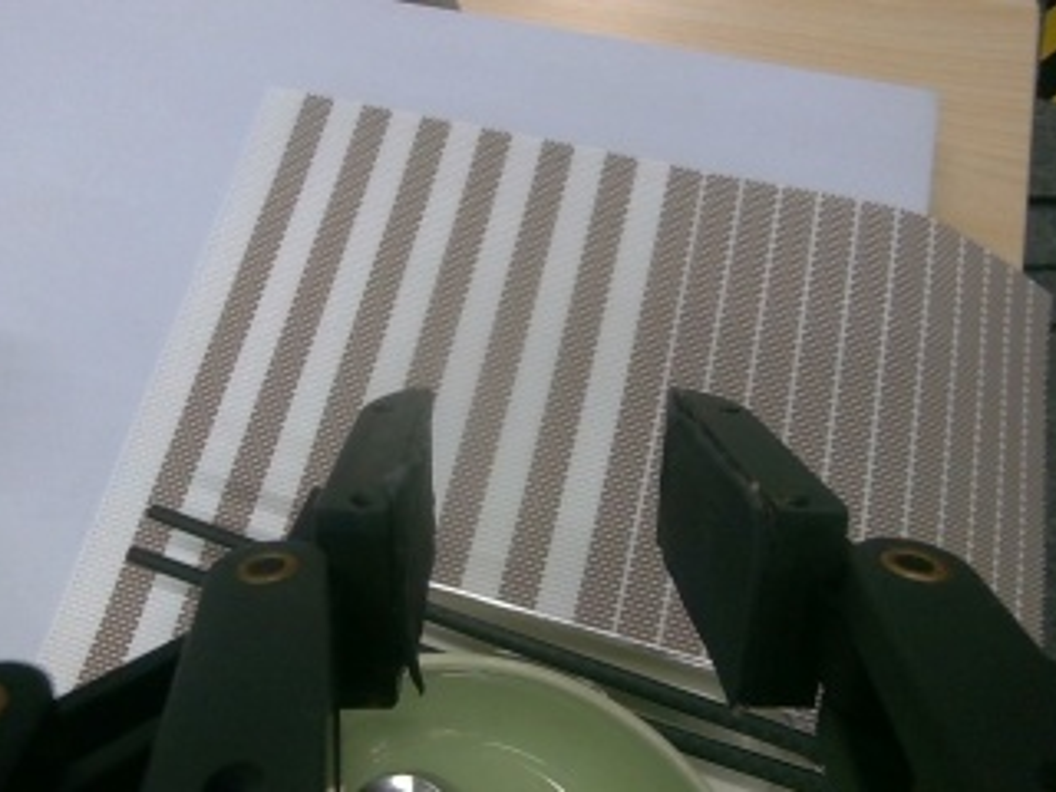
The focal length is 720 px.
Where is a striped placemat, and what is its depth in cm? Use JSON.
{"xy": [536, 275], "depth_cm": 23.8}
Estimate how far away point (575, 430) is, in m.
0.22
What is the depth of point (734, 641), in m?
0.08
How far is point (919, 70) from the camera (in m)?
0.28
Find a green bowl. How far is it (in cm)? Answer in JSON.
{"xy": [516, 730], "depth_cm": 17.7}
